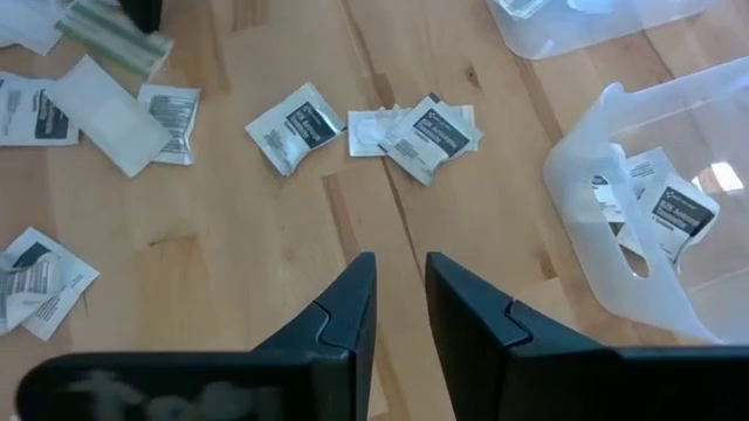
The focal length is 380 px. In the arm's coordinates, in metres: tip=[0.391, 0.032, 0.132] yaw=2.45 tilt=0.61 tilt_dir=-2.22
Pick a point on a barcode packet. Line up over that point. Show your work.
Barcode packet: at (35, 124)
Spot straight below the gripper: (396, 290)
Gap right in the image: about -0.247 m
Gap up in the image: about 0.111 m
Image right, in the arm's axes = (cos(yaw), sin(yaw)) = (cos(2.45), sin(2.45)) = (-0.770, 0.638)
Image up, in the arm's axes = (-sin(yaw), cos(yaw)) = (-0.638, -0.770)
Move = gap right * image right + gap up * image up = -0.247 * (-0.770, 0.638) + 0.111 * (-0.638, -0.770) = (0.119, -0.243) m
Target = tip + move = (0.391, 0.032) + (0.119, -0.243) = (0.510, -0.211) m
Length of the move = sqrt(0.119^2 + (-0.243)^2) = 0.271 m
Already lined up (within 0.02 m)? 0.271 >= 0.02, so no
